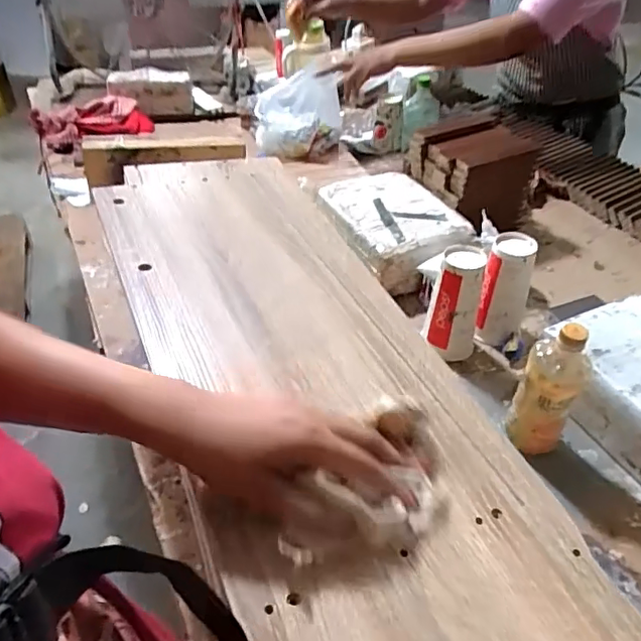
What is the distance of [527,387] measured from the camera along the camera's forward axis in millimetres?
703

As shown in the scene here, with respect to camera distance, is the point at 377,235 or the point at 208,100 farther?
the point at 208,100

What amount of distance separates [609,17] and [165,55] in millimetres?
1434

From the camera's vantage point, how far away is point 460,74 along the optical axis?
5.426ft

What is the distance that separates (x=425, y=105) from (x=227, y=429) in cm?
130.7

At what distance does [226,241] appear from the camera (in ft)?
2.312

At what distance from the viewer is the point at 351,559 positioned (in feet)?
1.187

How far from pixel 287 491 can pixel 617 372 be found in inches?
22.25

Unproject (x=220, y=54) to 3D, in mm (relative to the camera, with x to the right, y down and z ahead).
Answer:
(-347, -920, 1962)

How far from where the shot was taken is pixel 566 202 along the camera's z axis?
1283mm

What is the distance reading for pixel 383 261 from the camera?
98.6 centimetres

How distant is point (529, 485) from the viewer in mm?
436

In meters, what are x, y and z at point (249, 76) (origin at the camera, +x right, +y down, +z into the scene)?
(-0.246, -0.847, 1.962)

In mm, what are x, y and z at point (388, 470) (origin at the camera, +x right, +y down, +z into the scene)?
(47, 103, 391)

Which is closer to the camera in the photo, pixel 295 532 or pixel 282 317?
pixel 295 532

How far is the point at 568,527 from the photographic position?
410mm

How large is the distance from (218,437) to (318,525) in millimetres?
86

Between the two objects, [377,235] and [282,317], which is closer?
[282,317]

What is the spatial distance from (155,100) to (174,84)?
10.0cm

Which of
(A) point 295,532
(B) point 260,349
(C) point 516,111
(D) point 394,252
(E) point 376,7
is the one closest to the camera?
(A) point 295,532

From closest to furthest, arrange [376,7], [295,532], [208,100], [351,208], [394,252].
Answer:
[295,532] → [394,252] → [351,208] → [376,7] → [208,100]

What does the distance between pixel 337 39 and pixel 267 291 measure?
7.119ft

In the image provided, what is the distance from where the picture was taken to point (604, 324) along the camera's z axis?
2.700ft
